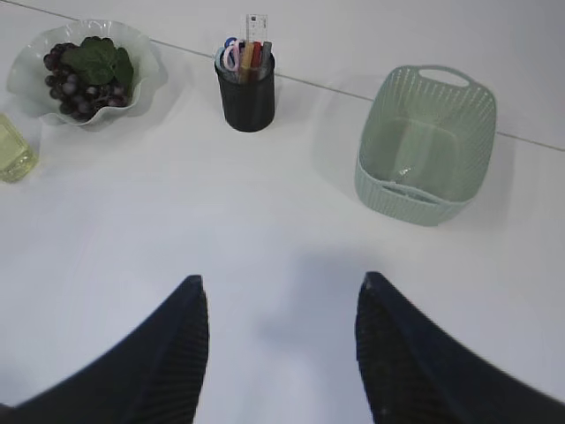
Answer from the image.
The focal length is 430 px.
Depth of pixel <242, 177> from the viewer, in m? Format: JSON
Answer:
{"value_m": 0.620}
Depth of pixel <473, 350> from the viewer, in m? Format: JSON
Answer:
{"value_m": 0.497}
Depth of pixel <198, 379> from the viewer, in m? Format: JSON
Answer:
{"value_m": 0.107}
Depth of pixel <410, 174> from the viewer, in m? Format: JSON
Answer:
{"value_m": 0.616}
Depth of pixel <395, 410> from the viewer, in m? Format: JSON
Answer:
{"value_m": 0.089}
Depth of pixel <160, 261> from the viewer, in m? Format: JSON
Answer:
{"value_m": 0.555}
